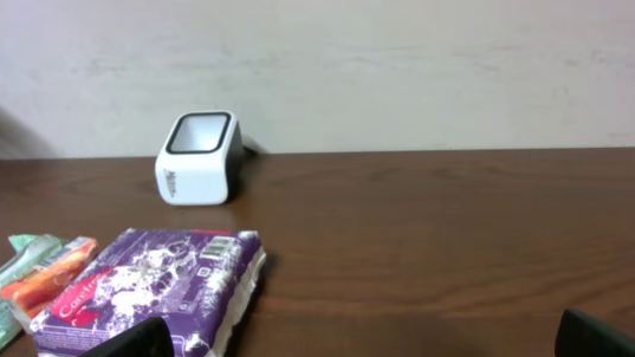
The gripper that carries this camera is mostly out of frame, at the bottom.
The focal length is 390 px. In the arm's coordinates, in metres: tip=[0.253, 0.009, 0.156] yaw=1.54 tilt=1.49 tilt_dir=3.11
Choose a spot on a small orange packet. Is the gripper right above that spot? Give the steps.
Small orange packet: at (31, 293)
Where the gripper would land: below the picture
Offset right in the picture ≈ -0.252 m
Offset up in the picture ≈ 0.153 m
Picture right, in the arm's axes = (cos(yaw), sin(yaw)) = (cos(1.54), sin(1.54)) = (0.031, 1.000)
Picture up, in the arm's axes = (-sin(yaw), cos(yaw)) = (-1.000, 0.031)
Move = offset right * picture right + offset up * picture up = -0.252 * (0.031, 1.000) + 0.153 * (-1.000, 0.031) = (-0.161, -0.247) m
Target = tip + move = (0.253, 0.009) + (-0.161, -0.247) = (0.092, -0.238) m
Distance to move = sqrt((-0.161)^2 + (-0.247)^2) = 0.295 m
Lined up (within 0.02 m)? 0.295 >= 0.02, so no
